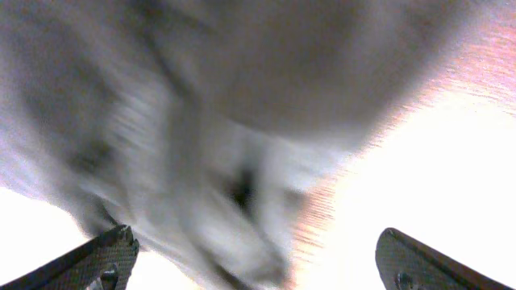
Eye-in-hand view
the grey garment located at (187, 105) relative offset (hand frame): 0.04 metres left; 0.02 metres up; 0.09 metres forward
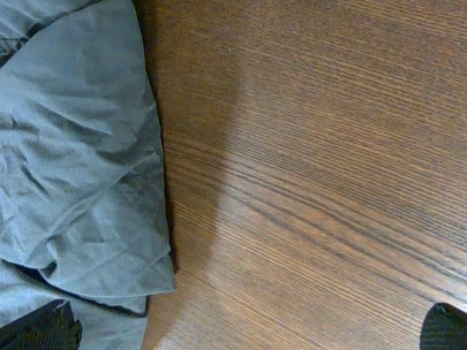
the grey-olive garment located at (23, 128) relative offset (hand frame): 0.15 metres left; 0.00 metres up; 0.16 metres forward
